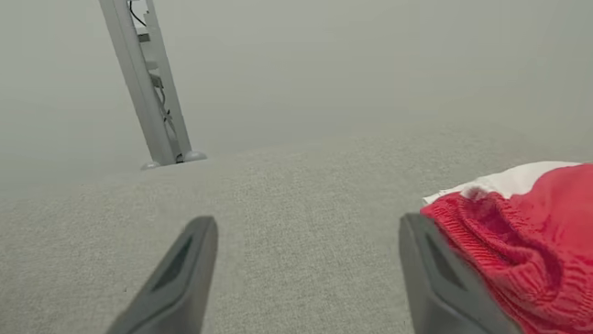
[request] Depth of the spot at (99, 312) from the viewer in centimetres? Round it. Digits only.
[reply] 26
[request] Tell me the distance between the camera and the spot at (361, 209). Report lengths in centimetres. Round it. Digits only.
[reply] 33
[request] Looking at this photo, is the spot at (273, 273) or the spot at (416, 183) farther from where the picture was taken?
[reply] spot at (416, 183)
